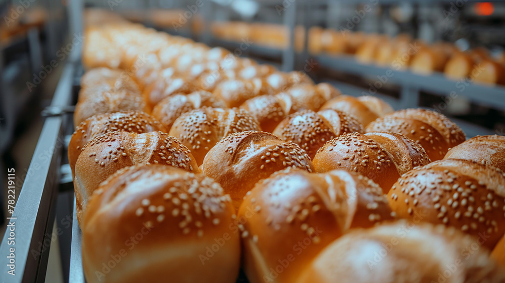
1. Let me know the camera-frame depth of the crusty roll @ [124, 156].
The depth is 43.6 cm.
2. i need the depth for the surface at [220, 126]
I'd estimate 51.2 cm.
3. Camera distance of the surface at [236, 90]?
About 64.6 cm from the camera.
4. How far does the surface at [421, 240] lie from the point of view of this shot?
35.2 cm from the camera.
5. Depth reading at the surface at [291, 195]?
About 38.3 cm from the camera.
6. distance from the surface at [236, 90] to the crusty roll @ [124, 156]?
Looks like 24.1 cm.
